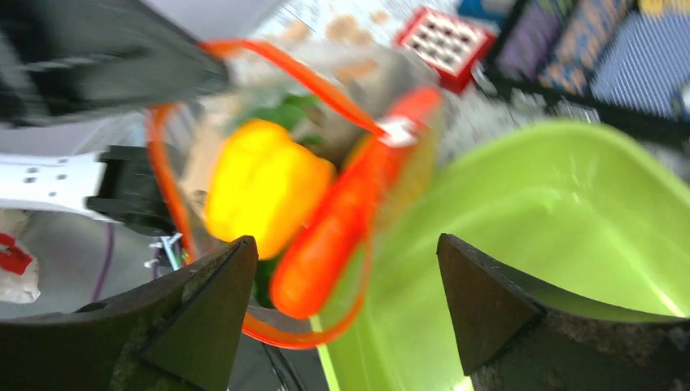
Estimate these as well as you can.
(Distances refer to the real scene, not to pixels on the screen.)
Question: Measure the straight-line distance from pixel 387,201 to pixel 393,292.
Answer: 16.5 centimeters

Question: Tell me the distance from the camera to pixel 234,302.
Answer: 12.4 centimeters

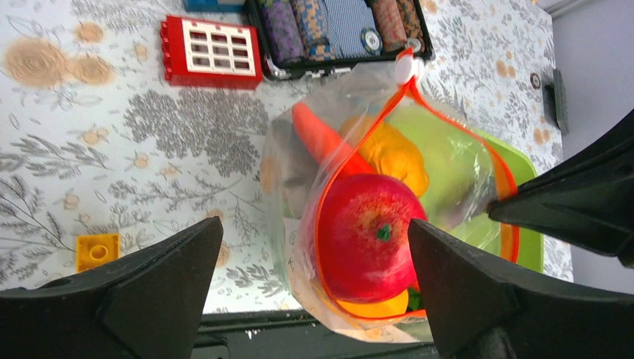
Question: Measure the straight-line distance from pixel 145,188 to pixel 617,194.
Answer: 38.0 centimeters

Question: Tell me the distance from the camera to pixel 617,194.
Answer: 19.6 centimeters

